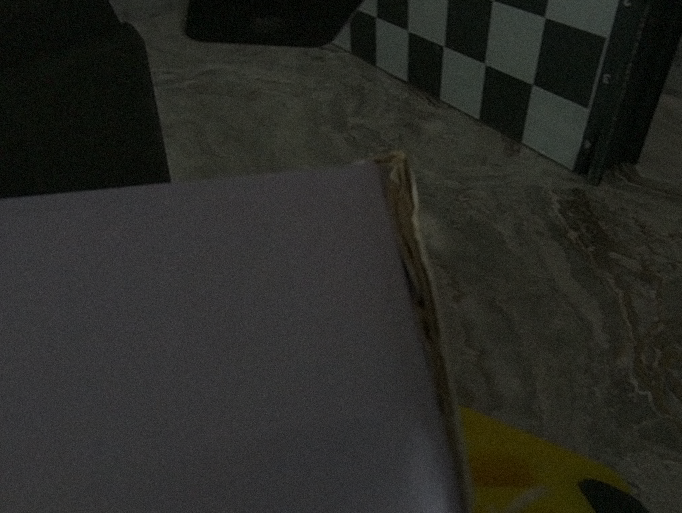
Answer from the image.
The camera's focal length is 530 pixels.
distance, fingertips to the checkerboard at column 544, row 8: 26.5 centimeters
